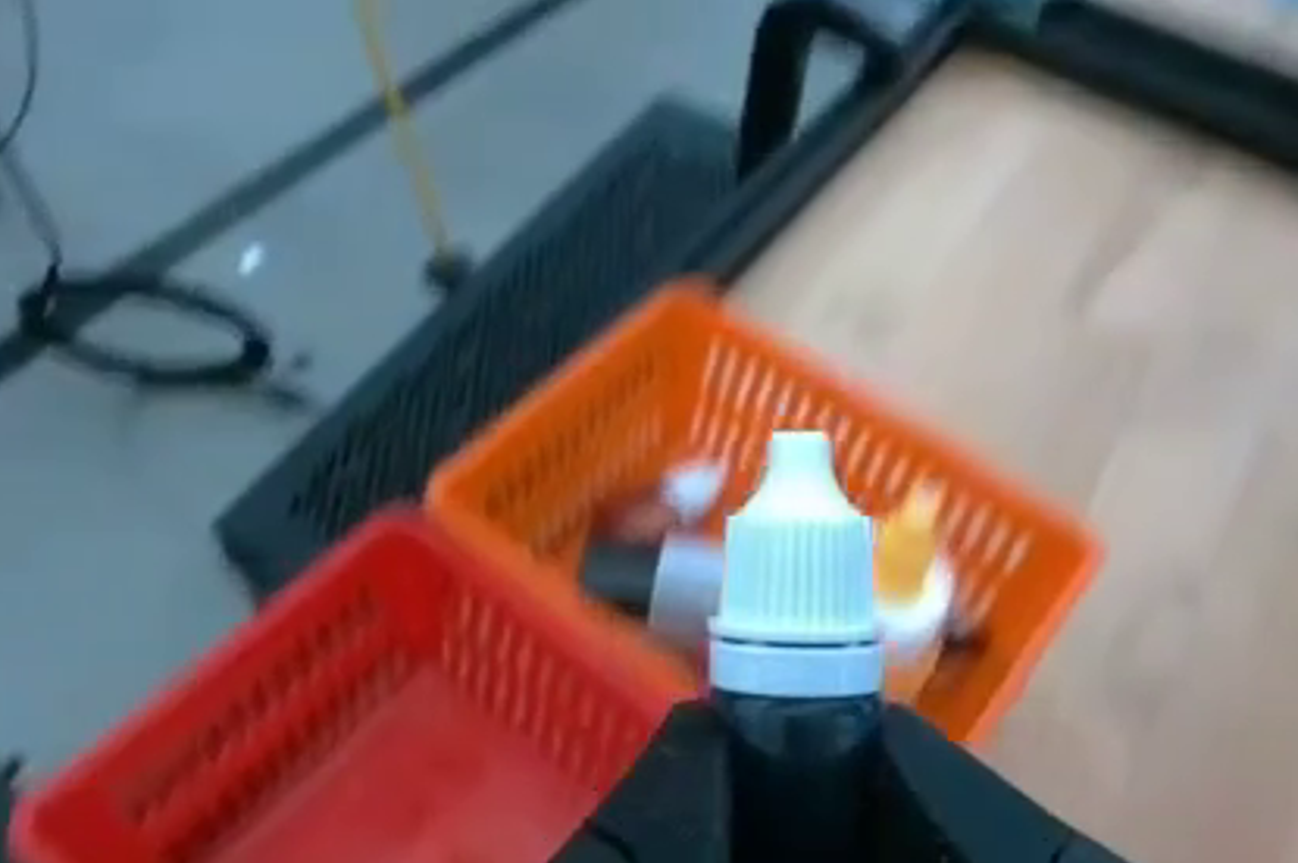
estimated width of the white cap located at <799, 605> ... 0.5 inches.
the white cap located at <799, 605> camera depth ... 3.7 inches.
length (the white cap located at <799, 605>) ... 1.0 inches.
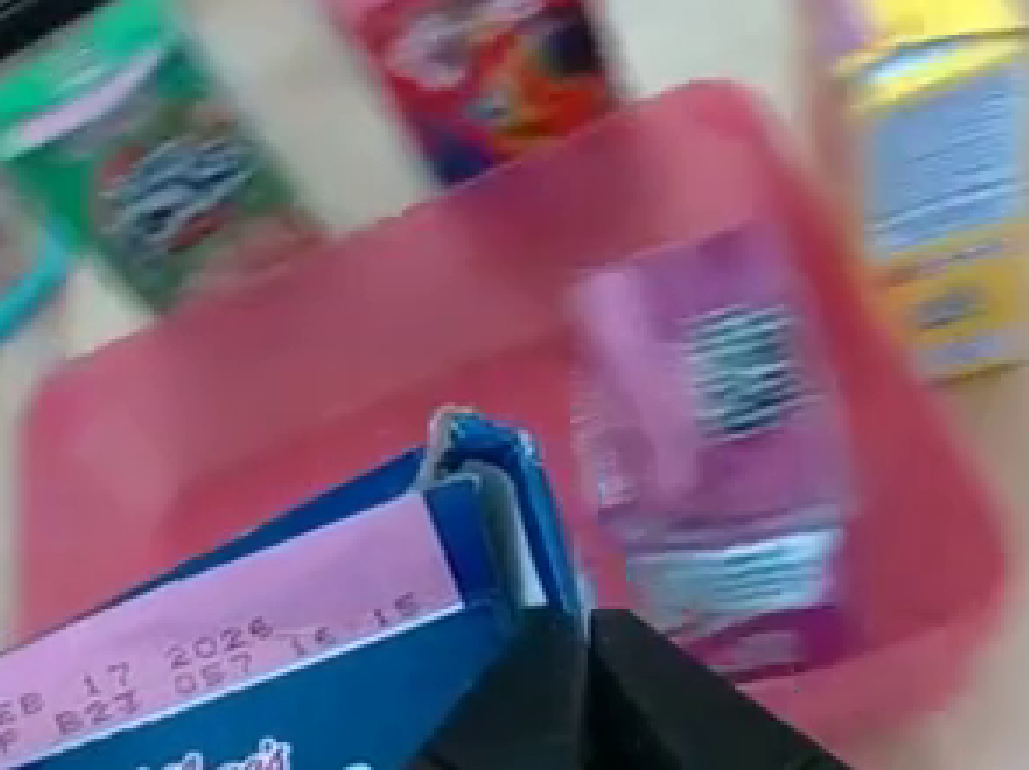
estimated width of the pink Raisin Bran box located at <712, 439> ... 1.9 inches.
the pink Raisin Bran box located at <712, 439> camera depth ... 8.3 inches.
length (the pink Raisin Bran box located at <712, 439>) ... 3.7 inches.
